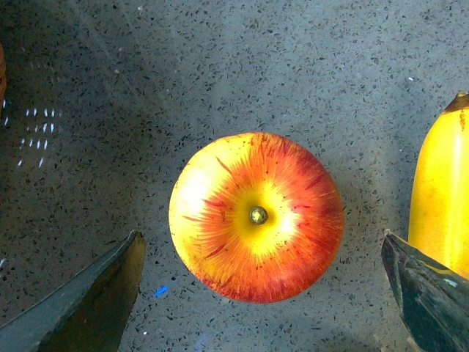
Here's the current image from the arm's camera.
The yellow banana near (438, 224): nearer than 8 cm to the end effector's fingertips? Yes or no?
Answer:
No.
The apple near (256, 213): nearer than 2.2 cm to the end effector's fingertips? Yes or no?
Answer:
Yes.
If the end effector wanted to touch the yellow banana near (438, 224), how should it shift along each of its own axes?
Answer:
Right by 9.8 cm, down by 2.6 cm and forward by 4.2 cm.
